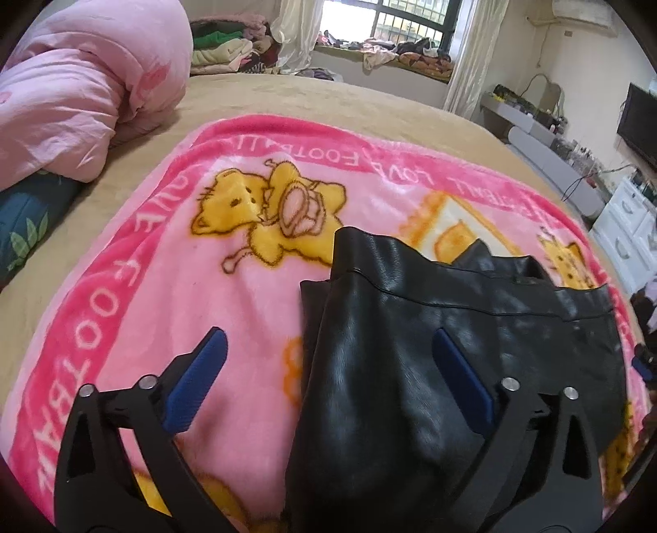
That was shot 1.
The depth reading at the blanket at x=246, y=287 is 21.7 cm.
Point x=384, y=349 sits 14.5 cm from the camera.
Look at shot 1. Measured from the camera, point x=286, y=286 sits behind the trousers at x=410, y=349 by 7.9 cm.
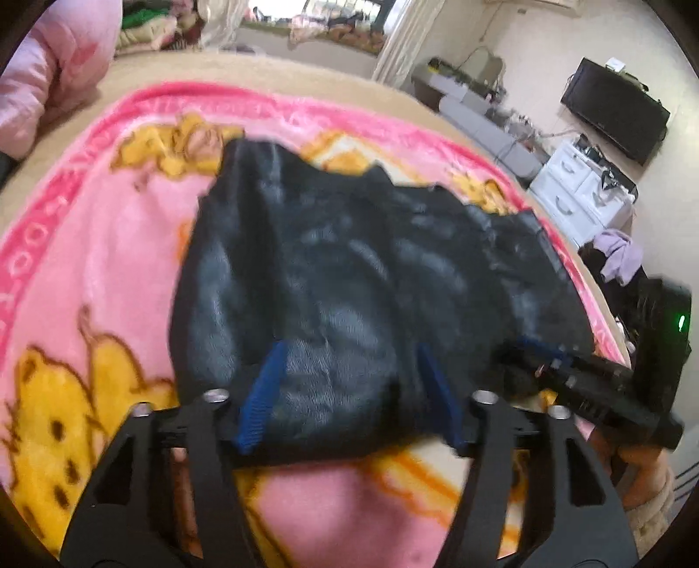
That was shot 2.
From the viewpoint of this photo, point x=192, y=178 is 24.5 cm away.
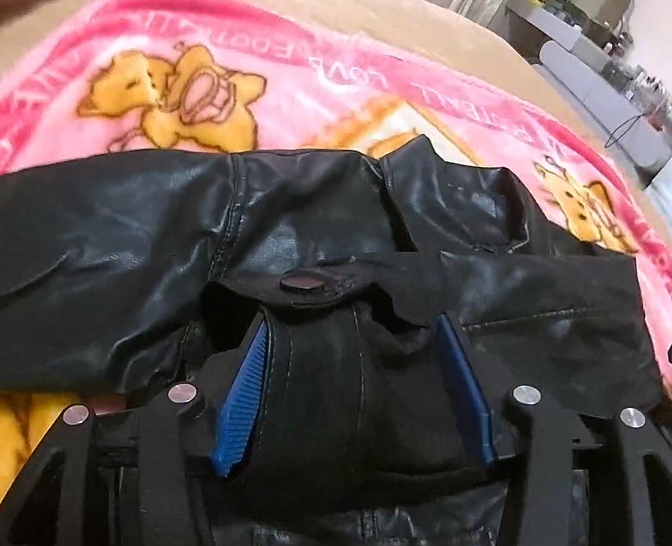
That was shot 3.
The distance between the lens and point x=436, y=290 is 23.6 cm.
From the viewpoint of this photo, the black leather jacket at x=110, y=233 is 19.0 cm away.
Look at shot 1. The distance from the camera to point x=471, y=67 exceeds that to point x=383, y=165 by 120.0 cm.
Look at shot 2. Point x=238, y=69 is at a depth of 71.3 cm.
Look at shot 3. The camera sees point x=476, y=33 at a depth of 110.7 cm.
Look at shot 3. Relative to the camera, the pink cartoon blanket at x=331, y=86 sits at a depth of 43.0 cm.
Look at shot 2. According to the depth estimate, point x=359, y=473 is 12.8 cm from the camera.
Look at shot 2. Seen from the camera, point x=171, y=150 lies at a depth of 26.8 cm.
